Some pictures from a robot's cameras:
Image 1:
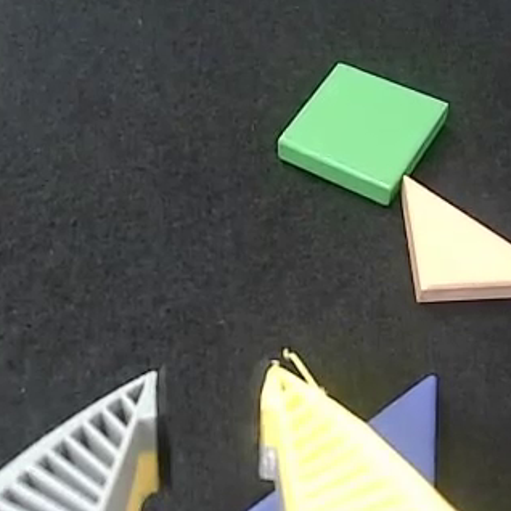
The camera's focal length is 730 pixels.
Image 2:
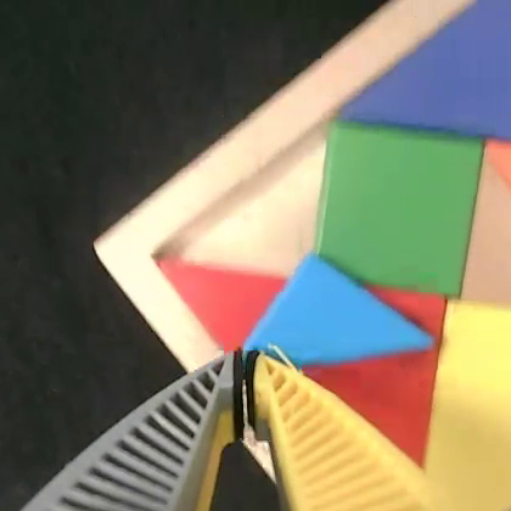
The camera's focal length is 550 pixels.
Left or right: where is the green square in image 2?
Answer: Right.
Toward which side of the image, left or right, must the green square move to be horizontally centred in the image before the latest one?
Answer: Left.
